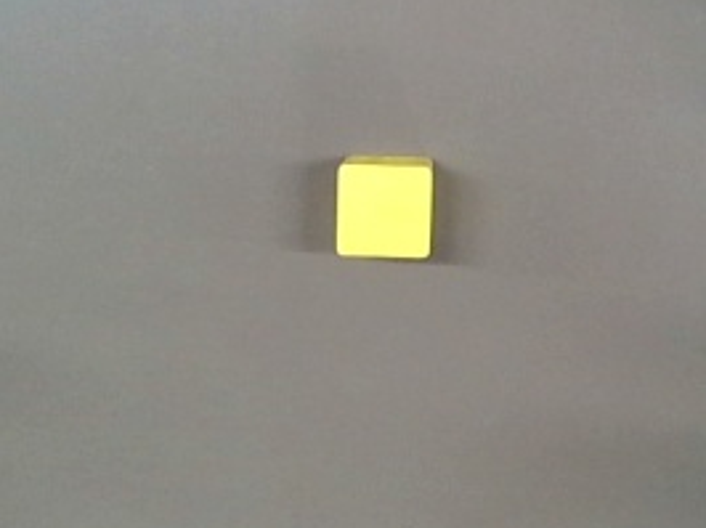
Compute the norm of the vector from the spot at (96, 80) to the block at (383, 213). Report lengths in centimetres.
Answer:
18.7 centimetres
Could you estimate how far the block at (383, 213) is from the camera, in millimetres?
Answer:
543 millimetres
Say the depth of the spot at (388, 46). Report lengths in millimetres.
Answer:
576 millimetres
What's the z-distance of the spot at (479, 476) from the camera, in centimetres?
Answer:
62.4 centimetres
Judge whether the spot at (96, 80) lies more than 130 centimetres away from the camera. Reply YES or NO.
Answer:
NO
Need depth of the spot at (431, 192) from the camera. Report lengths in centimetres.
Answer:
53.9 centimetres
